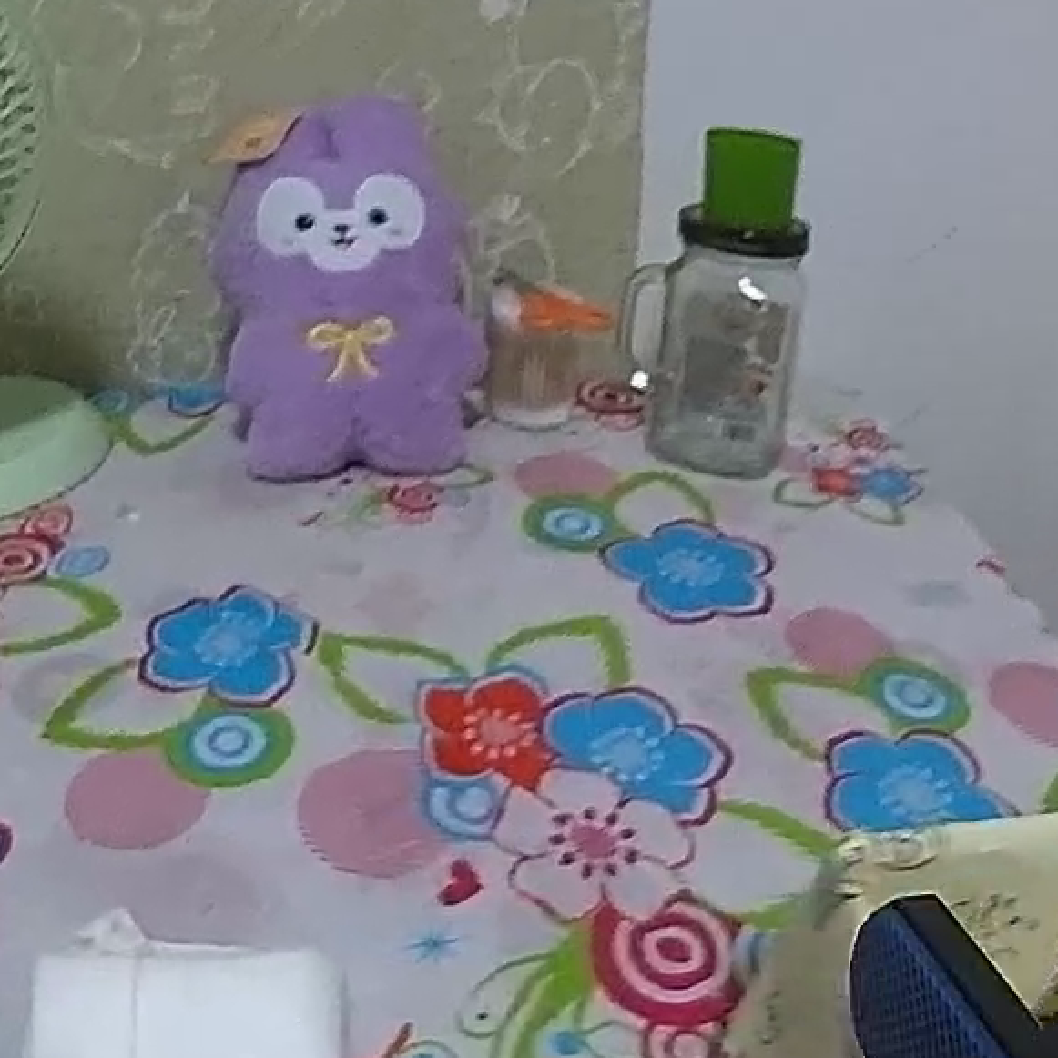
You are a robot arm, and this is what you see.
Q: Could a hand that only just wraps around the purple plush toy manage to wrap around the white cloth at (159, 1051)?
A: yes
Q: Suppose the image is cut down the middle and the two halves trade places. Would the purple plush toy then sit in the right-hand half?
A: yes
Q: When the white cloth at (159, 1051) is dragged toward the photo's centre, which side of it trails, left or right?
A: left
Q: Suppose I mirror this picture across its vertical axis. Would the purple plush toy then appear on the right or left?
A: right
